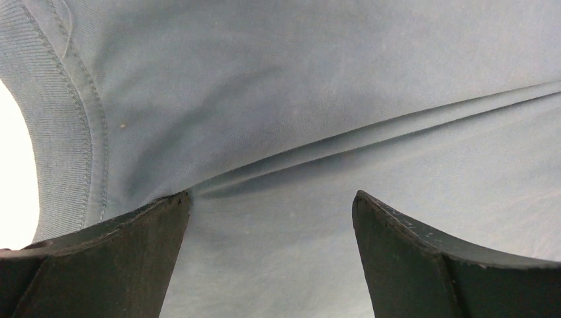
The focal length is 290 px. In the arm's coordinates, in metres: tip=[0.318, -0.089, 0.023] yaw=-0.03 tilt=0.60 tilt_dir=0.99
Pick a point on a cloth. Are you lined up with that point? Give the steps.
Cloth: at (298, 100)
Going straight down, the gripper lands at: (261, 184)
Error right in the picture ≈ 0.020 m
Error up in the picture ≈ 0.047 m
Picture right, in the arm's axes = (cos(yaw), sin(yaw)) = (cos(-0.03), sin(-0.03)) = (1.000, -0.030)
Picture up, in the arm's axes = (-sin(yaw), cos(yaw)) = (0.030, 1.000)
Move = error right × picture right + error up × picture up = 0.020 × (1.000, -0.030) + 0.047 × (0.030, 1.000) = (0.021, 0.046) m
New position = tip + move = (0.318, -0.089) + (0.021, 0.046) = (0.339, -0.043) m
Length of the move = √(0.021² + 0.046²) = 0.051 m
Lined up (within 0.02 m)? 0.051 ≥ 0.02, so no
